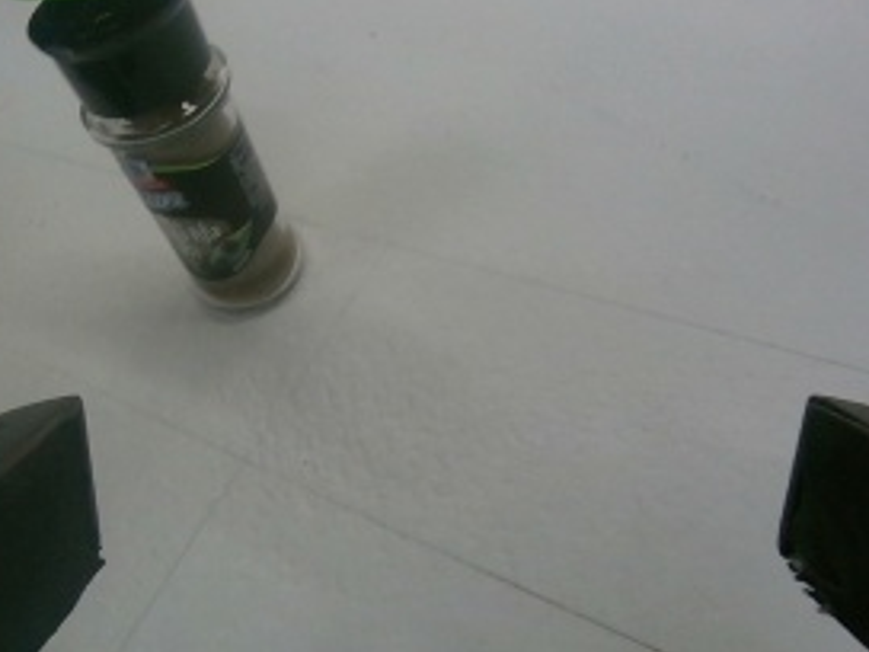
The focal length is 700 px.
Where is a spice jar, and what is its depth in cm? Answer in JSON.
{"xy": [145, 71], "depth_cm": 16.5}
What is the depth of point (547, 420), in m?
0.199
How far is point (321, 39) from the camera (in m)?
0.334
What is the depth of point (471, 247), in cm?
24.1
